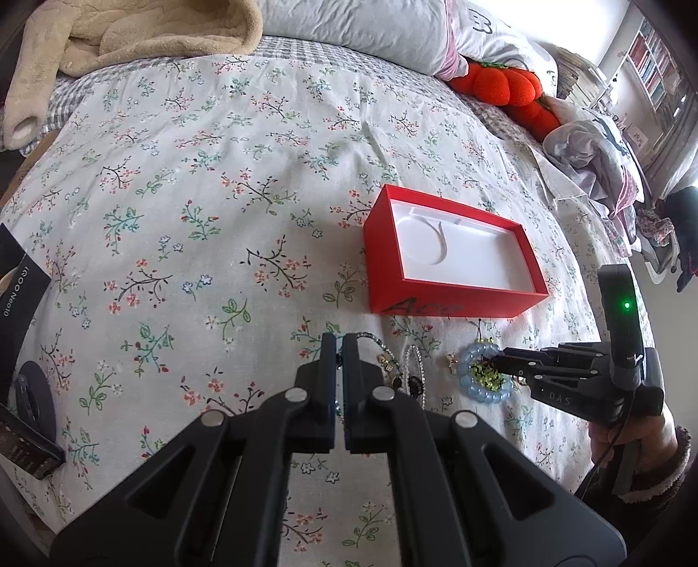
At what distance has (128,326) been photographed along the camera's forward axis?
15.1 centimetres

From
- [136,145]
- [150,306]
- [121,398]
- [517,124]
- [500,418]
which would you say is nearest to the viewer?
[121,398]

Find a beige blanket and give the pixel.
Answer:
[130,34]

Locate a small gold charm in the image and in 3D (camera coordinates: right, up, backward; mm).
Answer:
(451,362), at (98, -74, -206)

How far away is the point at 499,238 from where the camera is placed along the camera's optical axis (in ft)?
0.822

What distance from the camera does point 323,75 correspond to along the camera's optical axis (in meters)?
0.354

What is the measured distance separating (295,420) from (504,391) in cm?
22.8

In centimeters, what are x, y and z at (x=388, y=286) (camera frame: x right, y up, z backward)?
(3.6, -0.8, -18.8)

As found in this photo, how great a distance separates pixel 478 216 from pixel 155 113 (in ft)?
1.518

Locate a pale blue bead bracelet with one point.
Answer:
(473,384)

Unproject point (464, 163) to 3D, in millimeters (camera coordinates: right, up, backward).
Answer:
(227, 198, -409)

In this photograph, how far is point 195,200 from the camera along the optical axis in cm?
22.0

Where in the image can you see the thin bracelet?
[374,343]

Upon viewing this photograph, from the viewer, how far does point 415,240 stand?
218 mm

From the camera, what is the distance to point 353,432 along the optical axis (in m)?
0.065

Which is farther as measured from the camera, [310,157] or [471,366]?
[310,157]

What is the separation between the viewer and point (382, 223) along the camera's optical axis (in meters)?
0.210

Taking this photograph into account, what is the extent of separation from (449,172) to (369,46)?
1.561 ft

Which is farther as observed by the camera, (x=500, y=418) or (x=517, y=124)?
(x=517, y=124)

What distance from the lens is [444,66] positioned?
21.46 inches

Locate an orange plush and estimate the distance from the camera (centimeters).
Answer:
(501,83), 54.3 centimeters

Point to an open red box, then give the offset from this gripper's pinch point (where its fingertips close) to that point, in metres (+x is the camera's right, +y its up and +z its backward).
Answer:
[441, 293], offset (0.076, 0.021, -0.054)

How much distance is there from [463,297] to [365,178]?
0.171 meters
